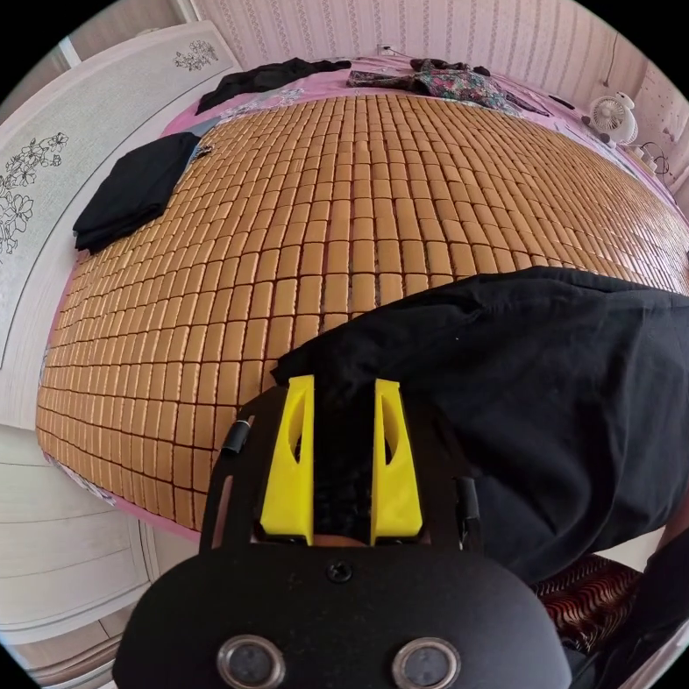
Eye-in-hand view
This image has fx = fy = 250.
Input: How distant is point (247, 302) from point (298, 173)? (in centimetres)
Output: about 21.9 centimetres
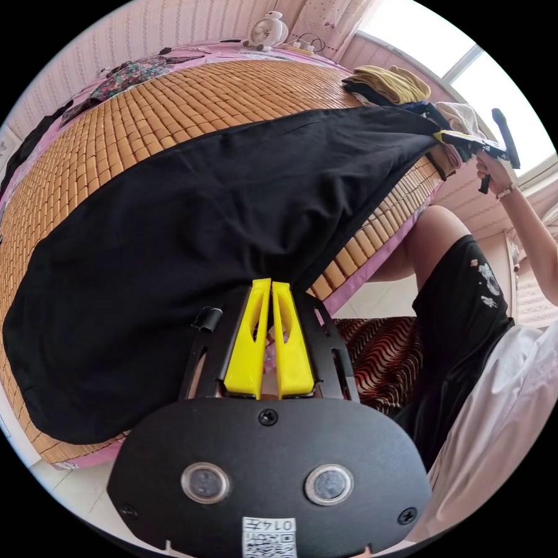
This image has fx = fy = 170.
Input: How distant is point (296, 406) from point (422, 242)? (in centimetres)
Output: about 43.4 centimetres
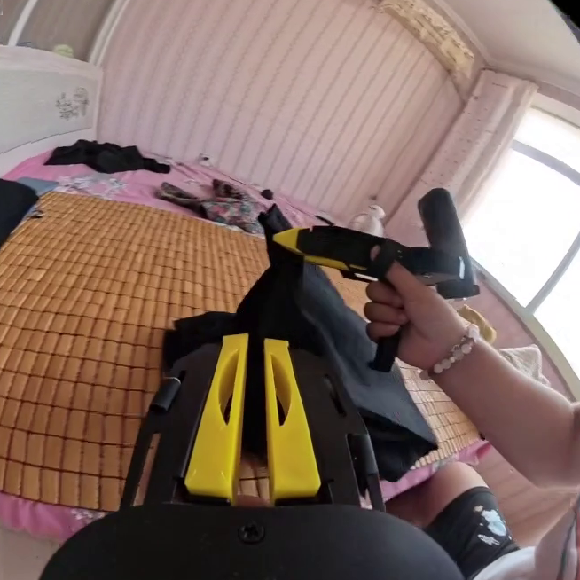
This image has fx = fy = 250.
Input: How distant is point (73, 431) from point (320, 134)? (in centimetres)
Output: about 217.5 centimetres
